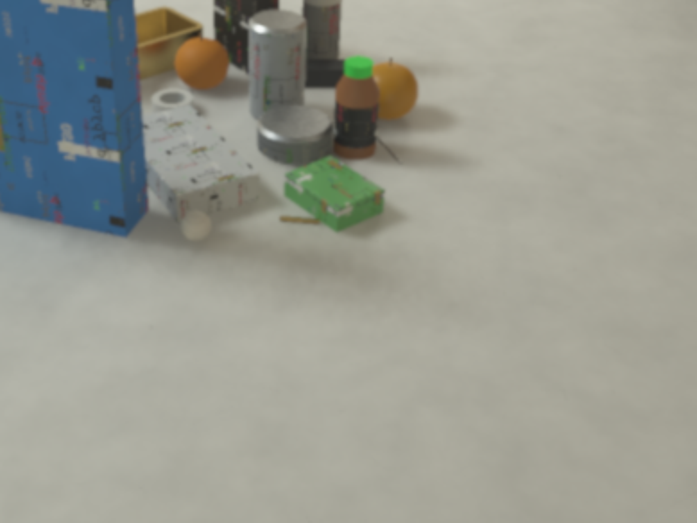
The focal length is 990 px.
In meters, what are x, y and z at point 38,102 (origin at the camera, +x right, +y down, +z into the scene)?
(-0.288, -0.147, 0.899)

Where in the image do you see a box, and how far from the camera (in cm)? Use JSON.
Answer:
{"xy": [34, 74], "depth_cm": 88.1}

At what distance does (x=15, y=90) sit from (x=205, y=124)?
24.6 cm

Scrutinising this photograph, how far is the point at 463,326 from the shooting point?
2.900 ft

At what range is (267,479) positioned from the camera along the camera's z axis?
73.1 cm

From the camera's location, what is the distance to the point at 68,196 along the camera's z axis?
95.3cm

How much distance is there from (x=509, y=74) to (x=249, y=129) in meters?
0.37

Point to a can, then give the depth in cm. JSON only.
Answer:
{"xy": [294, 135], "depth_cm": 107.7}

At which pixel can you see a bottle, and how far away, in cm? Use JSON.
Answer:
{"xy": [323, 6], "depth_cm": 123.0}

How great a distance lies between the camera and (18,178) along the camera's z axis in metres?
0.96

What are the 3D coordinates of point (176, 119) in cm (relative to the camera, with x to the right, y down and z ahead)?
(-19.2, -16.0, 109.8)

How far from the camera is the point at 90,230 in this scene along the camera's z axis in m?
0.97

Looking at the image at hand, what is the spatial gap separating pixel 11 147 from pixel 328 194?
316 mm

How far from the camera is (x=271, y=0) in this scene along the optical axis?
1.22m

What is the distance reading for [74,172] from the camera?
935 mm

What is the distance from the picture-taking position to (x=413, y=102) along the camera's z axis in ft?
3.82
